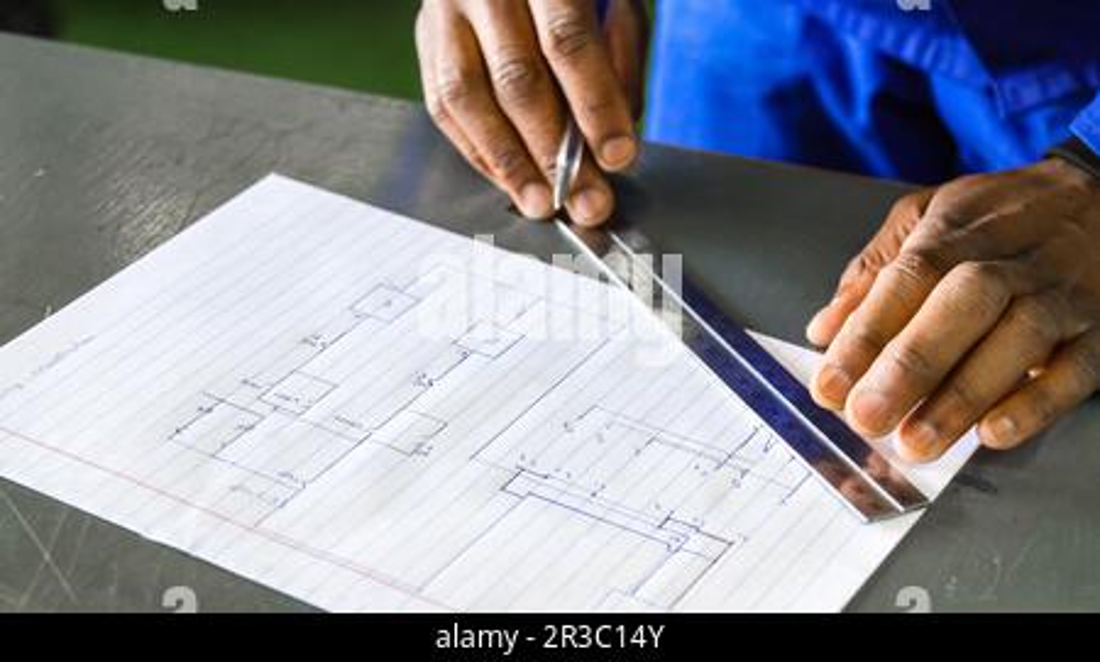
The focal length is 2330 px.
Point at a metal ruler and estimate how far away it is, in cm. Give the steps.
Pixel: (754, 377)
Edge pixels: (558, 221), (900, 514)
Apparent span = √((900 - 558)² + (514 - 221)²) = 450 px
True span ≈ 15.5 cm
Distance = focal length · true span / apparent span = 2330 · 15.5 / 450 = 80.3 cm
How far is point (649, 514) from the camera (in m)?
0.744
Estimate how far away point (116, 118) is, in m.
0.965
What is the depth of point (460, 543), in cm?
73.2
